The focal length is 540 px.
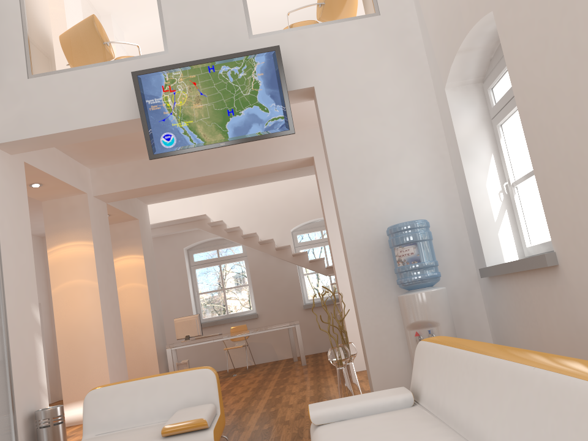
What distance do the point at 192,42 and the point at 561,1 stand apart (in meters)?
3.57

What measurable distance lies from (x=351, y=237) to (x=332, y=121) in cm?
112

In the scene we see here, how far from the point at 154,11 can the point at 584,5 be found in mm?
4130

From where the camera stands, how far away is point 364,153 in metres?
5.10

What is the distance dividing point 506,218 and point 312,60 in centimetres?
234

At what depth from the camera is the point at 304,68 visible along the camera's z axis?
5.26m

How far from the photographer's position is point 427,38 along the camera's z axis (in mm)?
5112

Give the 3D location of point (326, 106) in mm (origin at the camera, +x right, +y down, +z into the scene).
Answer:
(313, -1085, 5187)

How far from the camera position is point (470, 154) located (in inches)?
187

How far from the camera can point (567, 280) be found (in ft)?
10.5

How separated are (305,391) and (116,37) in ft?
14.2

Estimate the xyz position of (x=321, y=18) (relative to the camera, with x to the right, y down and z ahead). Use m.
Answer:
(0.27, -1.99, 5.36)

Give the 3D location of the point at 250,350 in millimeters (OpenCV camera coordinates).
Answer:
(-843, 2508, 10468)

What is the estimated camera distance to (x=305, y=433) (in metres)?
4.16

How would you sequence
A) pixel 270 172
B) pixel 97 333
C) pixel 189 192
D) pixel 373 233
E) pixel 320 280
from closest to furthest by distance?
pixel 373 233
pixel 97 333
pixel 270 172
pixel 189 192
pixel 320 280

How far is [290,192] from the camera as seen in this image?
457 inches

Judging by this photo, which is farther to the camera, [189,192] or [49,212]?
[189,192]

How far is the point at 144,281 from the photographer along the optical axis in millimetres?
9485

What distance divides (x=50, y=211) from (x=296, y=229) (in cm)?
554

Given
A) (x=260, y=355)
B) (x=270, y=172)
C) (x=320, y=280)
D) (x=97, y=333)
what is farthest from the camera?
(x=320, y=280)

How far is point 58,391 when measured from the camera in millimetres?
11108

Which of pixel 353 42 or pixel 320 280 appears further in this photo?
pixel 320 280

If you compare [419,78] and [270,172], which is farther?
[270,172]
